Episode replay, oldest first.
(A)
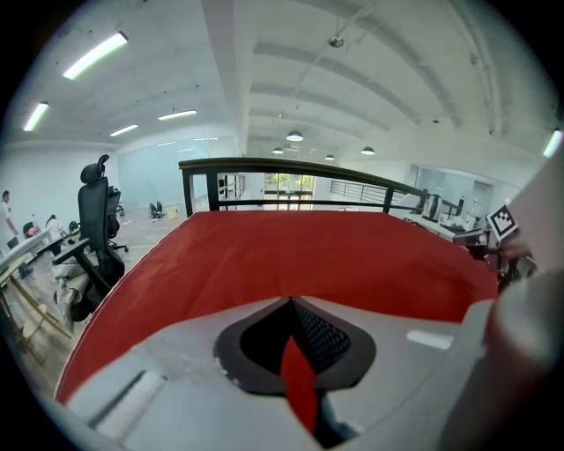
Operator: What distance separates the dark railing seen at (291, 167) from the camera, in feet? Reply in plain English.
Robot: From the lens, the dark railing seen at (291, 167) is about 2.3 feet away.
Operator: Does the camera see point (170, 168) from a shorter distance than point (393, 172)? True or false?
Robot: True.
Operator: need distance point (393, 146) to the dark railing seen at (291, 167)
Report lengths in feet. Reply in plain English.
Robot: A string stretched from point (393, 146) to the dark railing seen at (291, 167) would measure 20.4 feet.
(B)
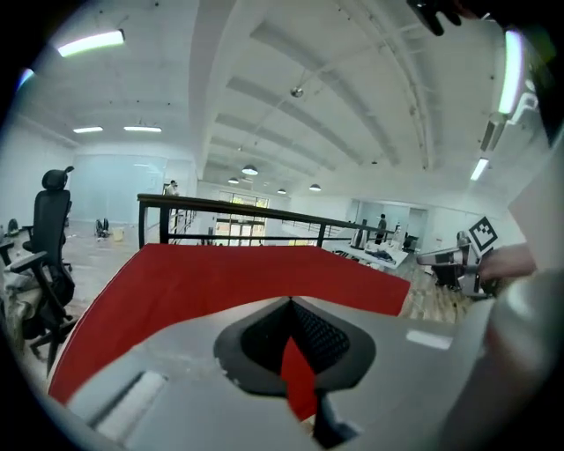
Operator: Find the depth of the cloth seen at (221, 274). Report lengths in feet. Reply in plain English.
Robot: The cloth seen at (221, 274) lies at roughly 1.5 feet from the camera.
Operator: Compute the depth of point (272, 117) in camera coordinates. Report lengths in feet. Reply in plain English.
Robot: The depth of point (272, 117) is 10.5 feet.
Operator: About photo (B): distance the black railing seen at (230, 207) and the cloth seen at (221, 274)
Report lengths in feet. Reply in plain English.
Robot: The distance separating the black railing seen at (230, 207) and the cloth seen at (221, 274) is roughly 1.7 feet.
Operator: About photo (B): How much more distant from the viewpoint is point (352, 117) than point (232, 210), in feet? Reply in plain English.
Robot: The front-to-back separation from point (232, 210) back to point (352, 117) is 5.7 feet.
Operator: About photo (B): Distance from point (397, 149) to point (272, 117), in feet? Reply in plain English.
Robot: As the crow flies, point (272, 117) to point (397, 149) is 13.3 feet.
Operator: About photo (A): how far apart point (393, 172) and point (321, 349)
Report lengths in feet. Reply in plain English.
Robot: The distance from point (393, 172) to point (321, 349) is 22.1 feet.
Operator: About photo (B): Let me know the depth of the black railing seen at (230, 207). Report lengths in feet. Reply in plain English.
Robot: The camera sees the black railing seen at (230, 207) at a depth of 2.8 feet.
